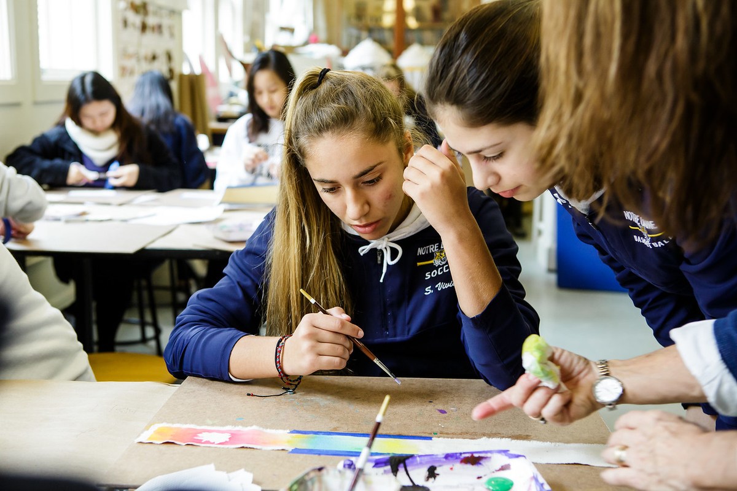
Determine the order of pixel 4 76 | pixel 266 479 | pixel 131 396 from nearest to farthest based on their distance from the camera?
pixel 266 479, pixel 131 396, pixel 4 76

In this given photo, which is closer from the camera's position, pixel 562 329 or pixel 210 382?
pixel 210 382

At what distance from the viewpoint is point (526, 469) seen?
2.99 feet

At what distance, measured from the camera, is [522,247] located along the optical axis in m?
5.76

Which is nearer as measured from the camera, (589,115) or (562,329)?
(589,115)

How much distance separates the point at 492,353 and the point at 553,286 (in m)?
3.56

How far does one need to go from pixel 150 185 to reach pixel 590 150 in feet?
9.89

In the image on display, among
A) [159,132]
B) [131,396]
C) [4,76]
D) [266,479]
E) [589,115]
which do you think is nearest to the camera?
[589,115]

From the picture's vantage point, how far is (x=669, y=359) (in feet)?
2.97

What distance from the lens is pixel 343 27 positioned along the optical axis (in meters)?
11.3

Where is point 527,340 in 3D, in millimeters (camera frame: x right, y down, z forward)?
(218, 130, 954)

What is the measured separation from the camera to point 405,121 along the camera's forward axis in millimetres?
1545

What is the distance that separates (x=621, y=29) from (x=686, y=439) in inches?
18.3

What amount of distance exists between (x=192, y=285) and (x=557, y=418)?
388 centimetres

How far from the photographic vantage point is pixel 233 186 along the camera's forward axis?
3.03 metres

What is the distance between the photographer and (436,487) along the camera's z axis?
0.90 meters

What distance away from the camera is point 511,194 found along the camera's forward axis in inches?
44.6

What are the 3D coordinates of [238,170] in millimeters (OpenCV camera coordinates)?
(-680, -394, 3635)

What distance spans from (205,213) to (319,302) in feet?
5.02

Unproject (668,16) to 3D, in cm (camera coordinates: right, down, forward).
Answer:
(30, -23, 69)

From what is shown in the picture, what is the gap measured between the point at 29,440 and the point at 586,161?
880 millimetres

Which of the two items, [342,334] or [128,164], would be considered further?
[128,164]

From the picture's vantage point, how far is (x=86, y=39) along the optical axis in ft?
14.5
